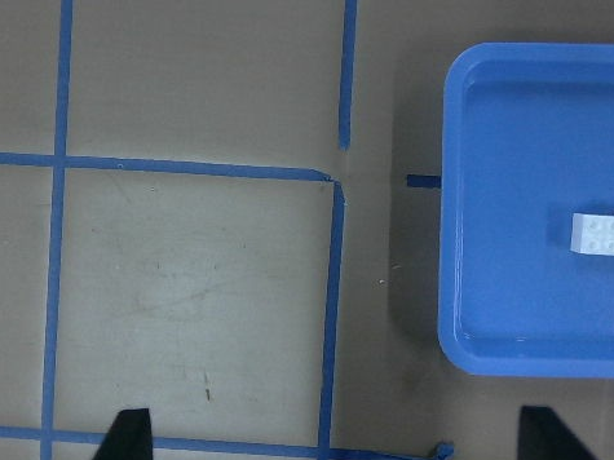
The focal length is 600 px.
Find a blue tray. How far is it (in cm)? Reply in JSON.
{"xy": [560, 131], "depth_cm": 50.5}
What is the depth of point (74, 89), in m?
0.515
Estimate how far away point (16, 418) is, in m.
0.527
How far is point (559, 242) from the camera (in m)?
0.509
